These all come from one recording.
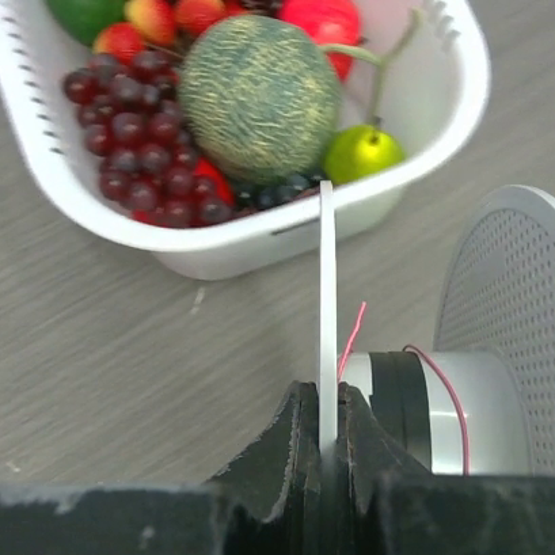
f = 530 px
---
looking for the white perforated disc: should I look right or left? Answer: right
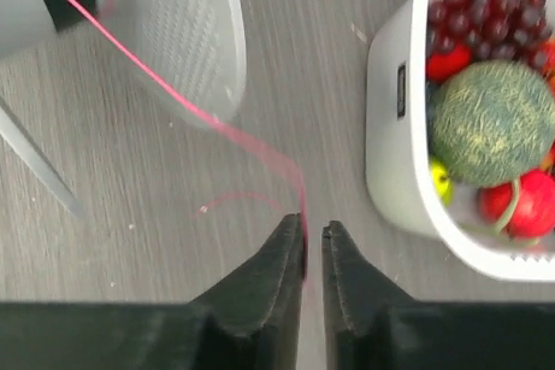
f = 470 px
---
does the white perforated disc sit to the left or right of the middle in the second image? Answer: left
